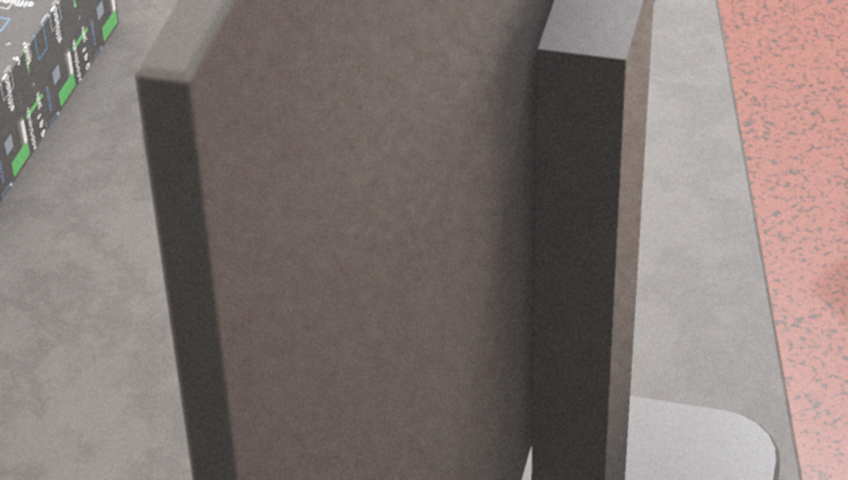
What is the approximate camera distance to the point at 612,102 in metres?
0.588

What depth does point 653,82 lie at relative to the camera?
103.2 cm

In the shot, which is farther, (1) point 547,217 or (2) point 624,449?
(2) point 624,449

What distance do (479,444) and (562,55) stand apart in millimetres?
112

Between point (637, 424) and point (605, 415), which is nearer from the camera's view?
point (605, 415)

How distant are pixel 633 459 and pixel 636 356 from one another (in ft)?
0.229

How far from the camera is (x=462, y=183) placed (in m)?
0.505

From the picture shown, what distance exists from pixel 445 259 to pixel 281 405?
13.9cm

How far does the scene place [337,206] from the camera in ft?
1.255

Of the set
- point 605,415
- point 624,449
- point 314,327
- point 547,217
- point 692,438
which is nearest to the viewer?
point 314,327

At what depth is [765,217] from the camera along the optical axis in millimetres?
2116

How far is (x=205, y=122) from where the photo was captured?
0.298 m

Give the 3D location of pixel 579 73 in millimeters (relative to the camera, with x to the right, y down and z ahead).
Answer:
(44, -47, 584)

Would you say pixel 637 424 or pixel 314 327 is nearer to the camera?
pixel 314 327

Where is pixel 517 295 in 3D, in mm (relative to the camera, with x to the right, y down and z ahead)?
(28, 17, 620)

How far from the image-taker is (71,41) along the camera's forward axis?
102.4 centimetres

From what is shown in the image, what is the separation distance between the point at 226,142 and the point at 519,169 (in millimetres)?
286

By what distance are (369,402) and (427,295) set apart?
0.052m

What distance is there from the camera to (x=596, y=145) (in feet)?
1.966

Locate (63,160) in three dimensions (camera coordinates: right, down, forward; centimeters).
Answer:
(-17.3, -3.8, 99.6)

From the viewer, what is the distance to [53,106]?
39.97 inches

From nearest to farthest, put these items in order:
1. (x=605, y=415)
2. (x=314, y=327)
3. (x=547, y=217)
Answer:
1. (x=314, y=327)
2. (x=547, y=217)
3. (x=605, y=415)

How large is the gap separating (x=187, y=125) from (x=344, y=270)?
0.106 metres
